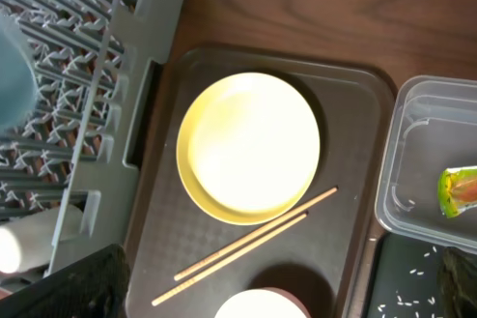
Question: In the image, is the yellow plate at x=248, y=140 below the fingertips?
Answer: no

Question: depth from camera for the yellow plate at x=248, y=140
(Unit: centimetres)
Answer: 40.1 centimeters

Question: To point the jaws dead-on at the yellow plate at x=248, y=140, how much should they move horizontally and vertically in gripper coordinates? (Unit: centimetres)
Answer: left 4.1 centimeters; down 7.5 centimeters

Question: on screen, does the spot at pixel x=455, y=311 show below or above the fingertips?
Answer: below

